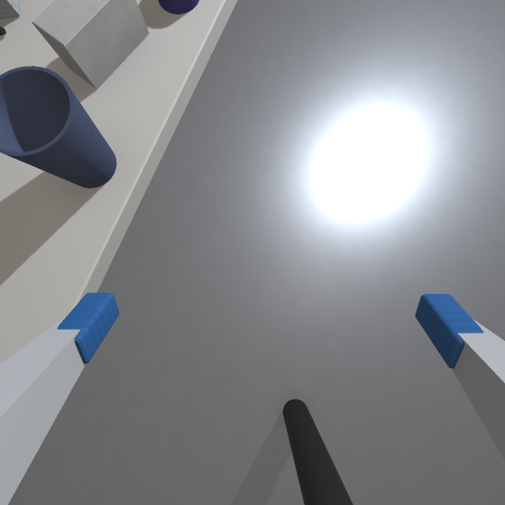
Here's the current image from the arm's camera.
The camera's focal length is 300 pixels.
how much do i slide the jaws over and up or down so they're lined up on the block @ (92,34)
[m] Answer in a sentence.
The lateral and vertical move bringing the gripper in line with the block @ (92,34) is 0.169 meters left and 0.099 meters up.

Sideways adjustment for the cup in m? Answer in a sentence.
In the left-right direction, the cup is displaced from the claw by 0.203 meters left.

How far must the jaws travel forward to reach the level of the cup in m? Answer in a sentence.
For the fingertips to be even with the cup, the arm must advance 0.225 meters.

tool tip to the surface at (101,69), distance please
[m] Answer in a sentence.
Right now, the surface at (101,69) is 0.360 meters from the gripper tips.

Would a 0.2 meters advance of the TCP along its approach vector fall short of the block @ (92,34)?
yes

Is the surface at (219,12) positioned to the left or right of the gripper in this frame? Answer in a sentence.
From the hand's current position, the surface at (219,12) is to the left.

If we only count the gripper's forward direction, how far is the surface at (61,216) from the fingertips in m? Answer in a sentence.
The axial distance from the jaws to the surface at (61,216) is 0.217 meters.

